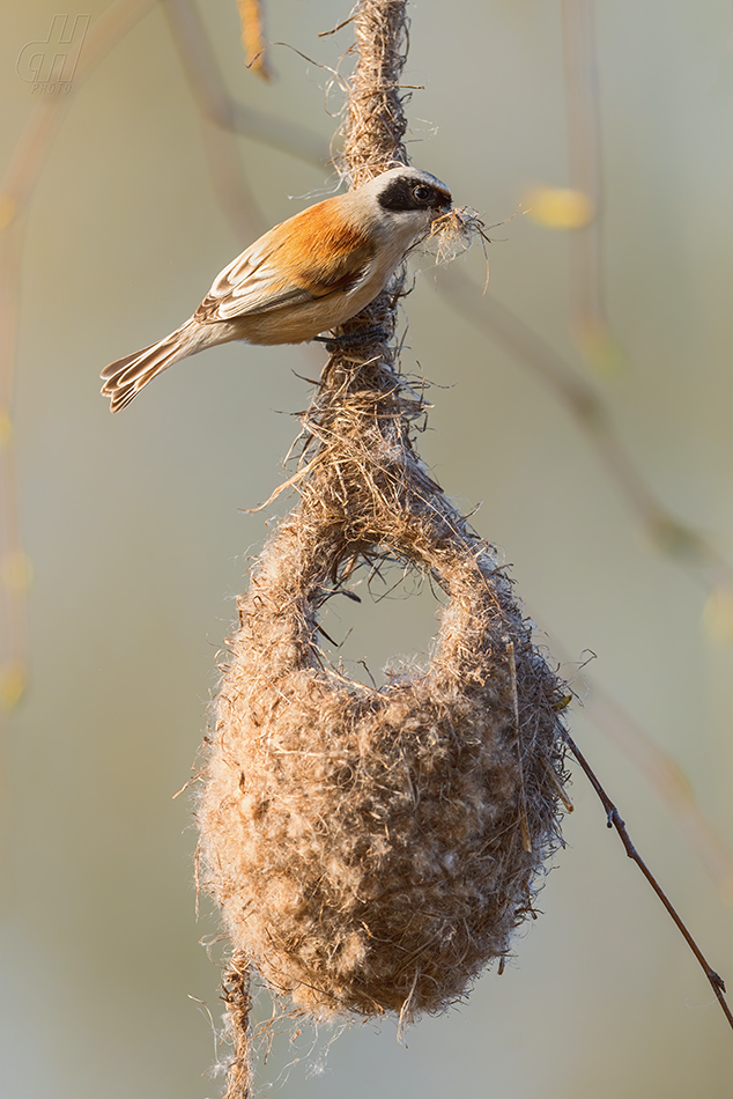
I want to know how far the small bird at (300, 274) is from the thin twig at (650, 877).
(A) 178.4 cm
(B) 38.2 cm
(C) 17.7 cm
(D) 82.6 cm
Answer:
(C)
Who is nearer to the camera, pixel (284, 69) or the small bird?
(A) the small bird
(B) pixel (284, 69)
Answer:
(A)
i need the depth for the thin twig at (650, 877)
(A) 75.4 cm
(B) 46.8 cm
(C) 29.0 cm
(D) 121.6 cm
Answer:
(C)
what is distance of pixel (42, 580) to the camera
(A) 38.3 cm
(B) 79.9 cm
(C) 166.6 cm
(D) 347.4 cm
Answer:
(A)
